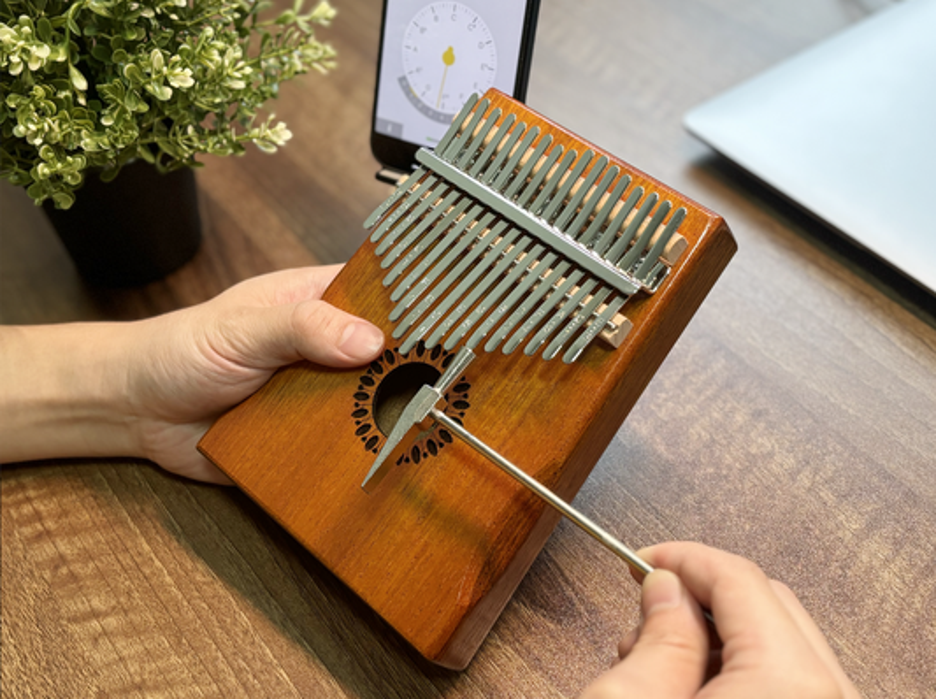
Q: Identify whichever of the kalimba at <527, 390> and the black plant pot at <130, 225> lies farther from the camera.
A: the black plant pot
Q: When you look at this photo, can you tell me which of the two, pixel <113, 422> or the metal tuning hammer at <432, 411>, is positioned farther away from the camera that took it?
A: pixel <113, 422>
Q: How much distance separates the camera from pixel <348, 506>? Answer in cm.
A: approximately 37.0 cm
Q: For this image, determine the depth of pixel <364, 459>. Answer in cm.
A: approximately 37.5 cm
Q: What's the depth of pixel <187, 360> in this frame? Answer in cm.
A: approximately 41.3 cm
